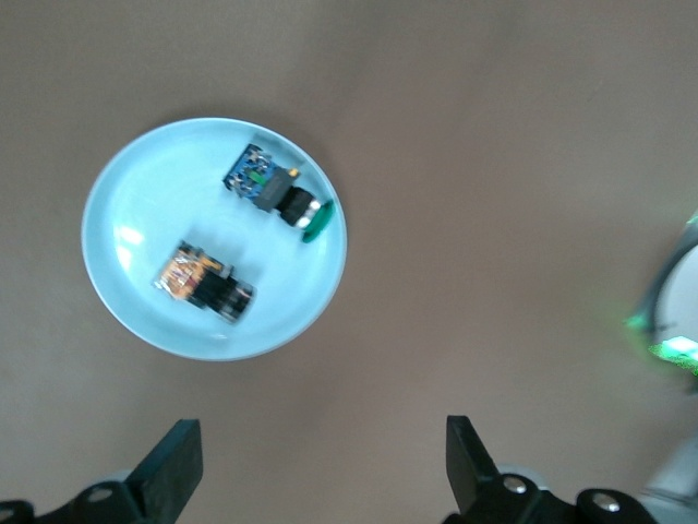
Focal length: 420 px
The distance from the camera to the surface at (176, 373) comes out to 35 cm.
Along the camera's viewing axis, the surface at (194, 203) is 31 cm out.
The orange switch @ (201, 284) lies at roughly 31 cm from the camera.
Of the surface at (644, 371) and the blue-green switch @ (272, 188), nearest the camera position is the blue-green switch @ (272, 188).
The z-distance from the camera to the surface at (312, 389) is 39 cm.
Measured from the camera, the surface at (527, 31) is 34 cm away.
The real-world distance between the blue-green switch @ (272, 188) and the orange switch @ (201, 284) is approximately 9 cm.
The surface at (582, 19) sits 35 cm from the camera.
